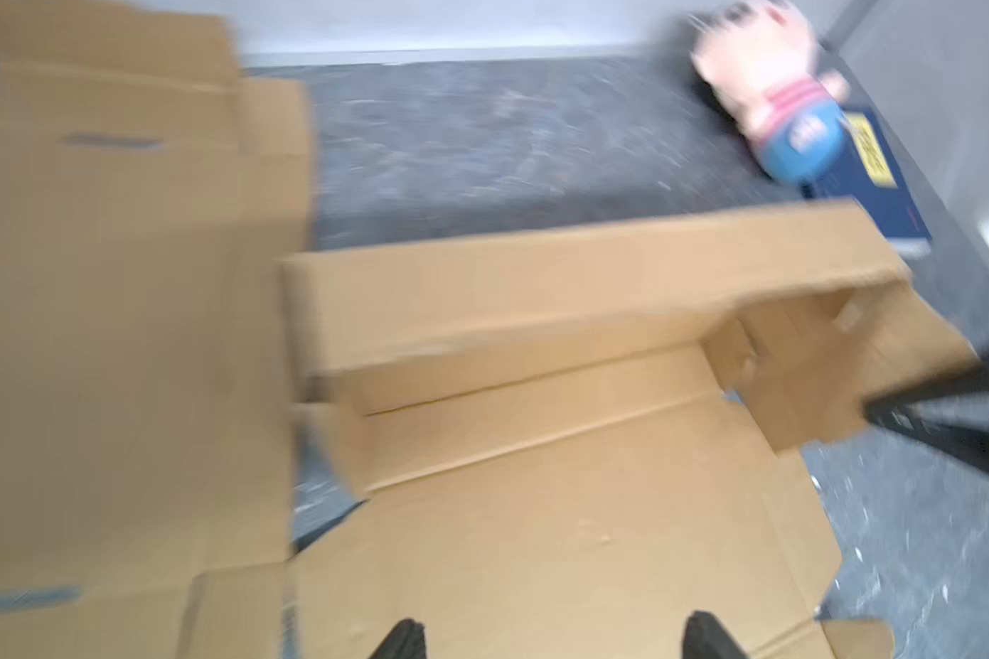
(1) Estimate the real-world distance between the box at (591,501) and the cardboard at (89,223). In millimetres, please. No need to be exact. Number only.
Solution: 365
(2) Along whichever side is longest, how long is the plush doll? In millimetres, please. No need to be exact. Number only.
Solution: 168
